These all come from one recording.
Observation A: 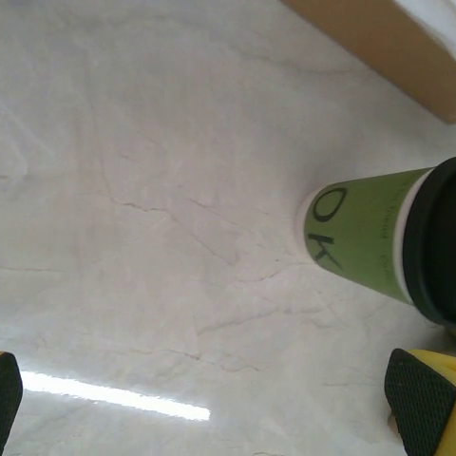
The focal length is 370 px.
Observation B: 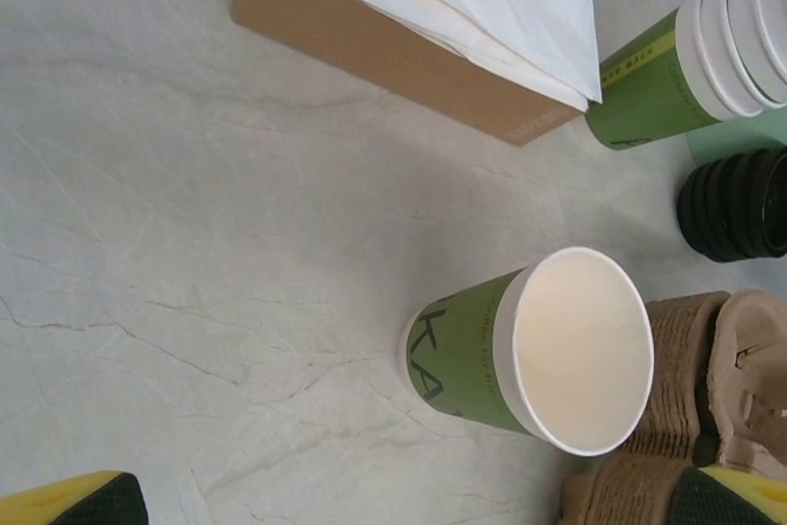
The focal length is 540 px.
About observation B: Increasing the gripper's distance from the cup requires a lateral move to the left.
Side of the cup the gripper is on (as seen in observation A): left
